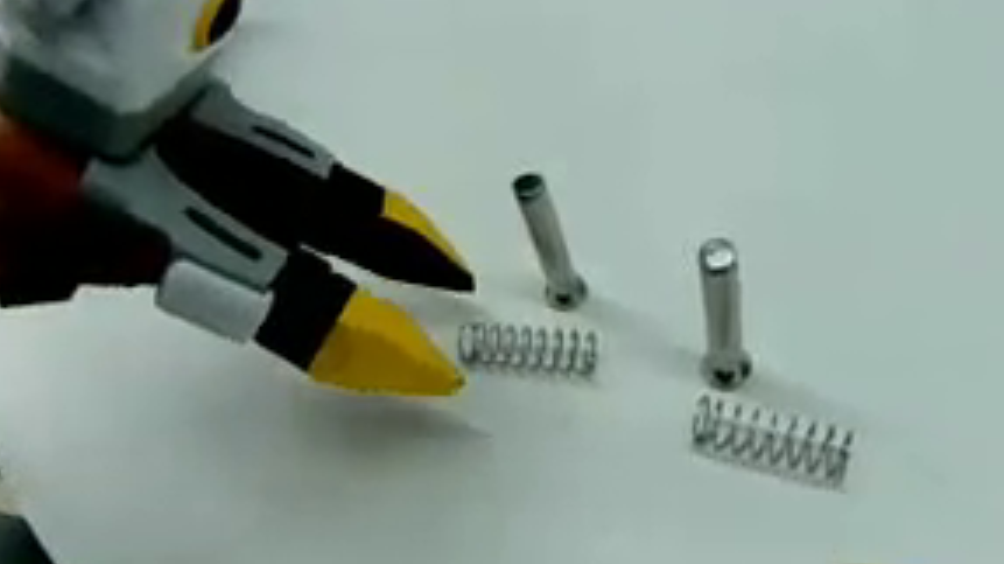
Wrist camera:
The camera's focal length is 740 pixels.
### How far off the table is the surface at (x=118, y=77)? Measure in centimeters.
15.7 cm

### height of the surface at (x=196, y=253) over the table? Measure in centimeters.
10.5 cm

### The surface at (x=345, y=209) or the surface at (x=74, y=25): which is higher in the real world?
the surface at (x=74, y=25)

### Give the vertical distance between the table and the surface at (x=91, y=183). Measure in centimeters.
13.4 cm

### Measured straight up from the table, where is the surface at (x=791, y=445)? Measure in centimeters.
0.0 cm

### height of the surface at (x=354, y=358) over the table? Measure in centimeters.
5.7 cm

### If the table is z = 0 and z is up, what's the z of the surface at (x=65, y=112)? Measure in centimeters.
15.4 cm

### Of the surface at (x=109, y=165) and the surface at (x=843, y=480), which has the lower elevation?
the surface at (x=843, y=480)

